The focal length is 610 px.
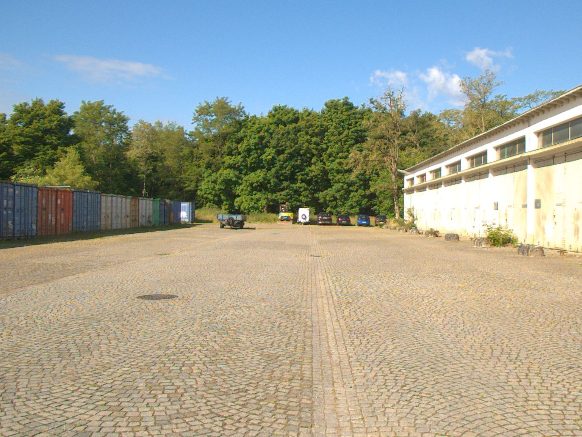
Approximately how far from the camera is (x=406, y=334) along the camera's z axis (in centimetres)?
780

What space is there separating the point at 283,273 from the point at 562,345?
9.89 m

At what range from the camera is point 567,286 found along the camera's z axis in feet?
39.5

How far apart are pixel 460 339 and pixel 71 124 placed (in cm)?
7416

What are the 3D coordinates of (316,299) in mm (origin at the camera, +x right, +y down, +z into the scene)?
(468, 1417, 11298)

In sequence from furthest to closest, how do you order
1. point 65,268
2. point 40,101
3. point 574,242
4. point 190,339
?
point 40,101 > point 574,242 > point 65,268 > point 190,339

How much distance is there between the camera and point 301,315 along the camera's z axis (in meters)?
9.31

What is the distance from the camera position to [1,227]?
93.3ft

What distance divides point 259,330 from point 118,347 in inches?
73.5

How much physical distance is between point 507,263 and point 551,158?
8.84m

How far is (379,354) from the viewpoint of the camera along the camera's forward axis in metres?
6.72

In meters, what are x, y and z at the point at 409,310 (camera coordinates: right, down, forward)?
(1.89, 1.39, 9.71)

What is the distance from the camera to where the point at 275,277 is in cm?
1496

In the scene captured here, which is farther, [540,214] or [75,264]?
[540,214]

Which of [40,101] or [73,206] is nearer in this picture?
[73,206]

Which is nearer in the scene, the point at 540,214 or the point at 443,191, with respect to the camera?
the point at 540,214

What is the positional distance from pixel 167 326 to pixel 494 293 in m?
6.32

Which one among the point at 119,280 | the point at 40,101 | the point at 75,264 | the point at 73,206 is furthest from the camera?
the point at 40,101

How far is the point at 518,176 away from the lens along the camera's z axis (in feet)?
94.3

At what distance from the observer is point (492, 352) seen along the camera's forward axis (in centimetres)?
662

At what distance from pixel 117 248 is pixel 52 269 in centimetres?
1019

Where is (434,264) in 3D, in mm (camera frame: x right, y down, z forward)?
(4296, 1306, 18083)

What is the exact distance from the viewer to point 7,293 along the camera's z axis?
39.6 feet
